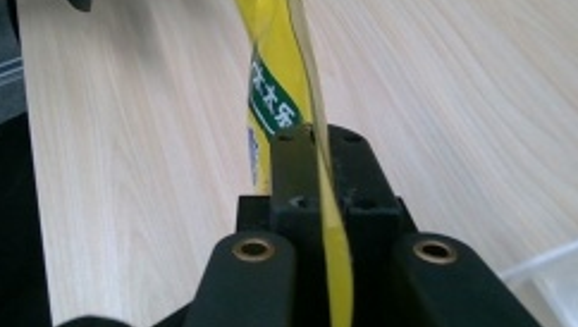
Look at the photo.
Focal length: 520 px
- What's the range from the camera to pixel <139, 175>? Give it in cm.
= 40.5
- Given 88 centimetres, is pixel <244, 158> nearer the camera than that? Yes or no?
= Yes.
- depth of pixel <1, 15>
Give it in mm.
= 1481
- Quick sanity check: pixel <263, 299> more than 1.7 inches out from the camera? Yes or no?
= Yes.
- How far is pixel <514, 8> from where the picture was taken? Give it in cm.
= 44.3
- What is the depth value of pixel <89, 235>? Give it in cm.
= 38.5
